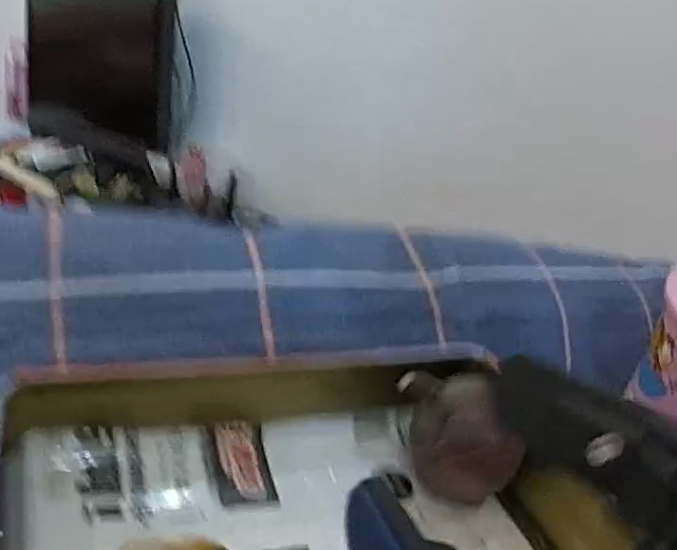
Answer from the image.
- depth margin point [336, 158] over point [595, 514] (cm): 110.5
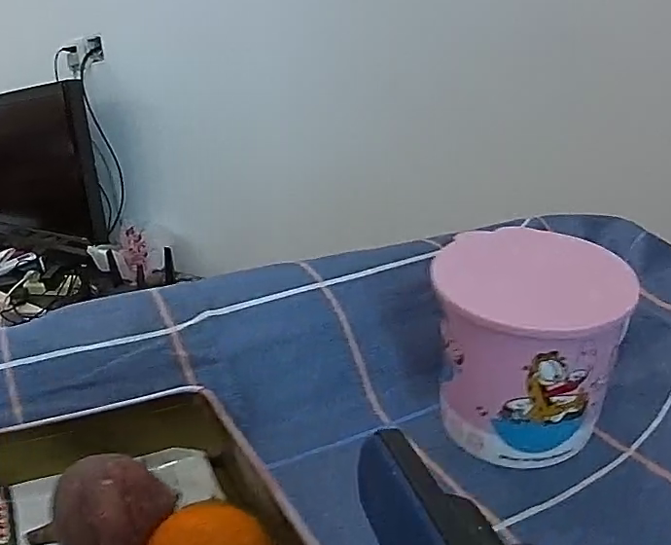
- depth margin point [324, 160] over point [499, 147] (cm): 20.9
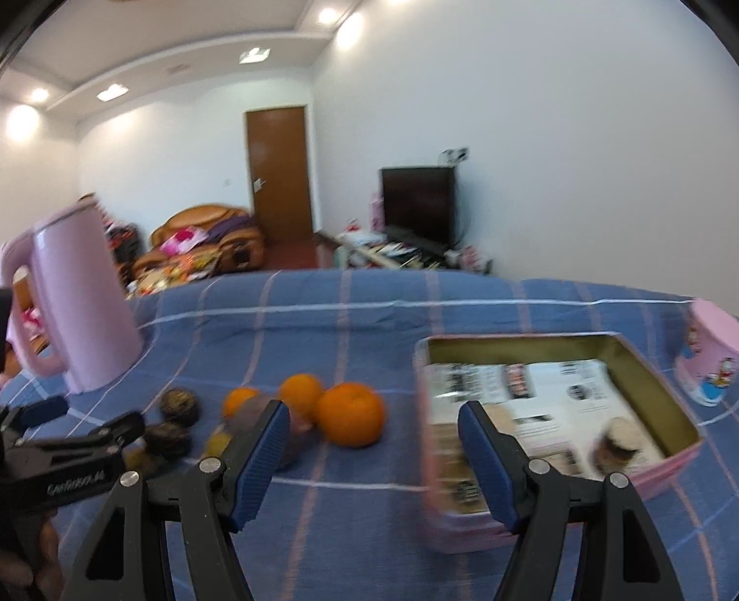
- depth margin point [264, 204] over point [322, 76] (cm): 80.5
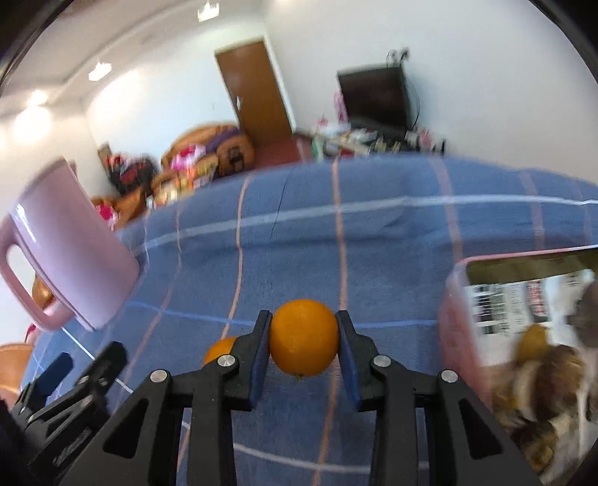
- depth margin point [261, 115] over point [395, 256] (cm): 325.6
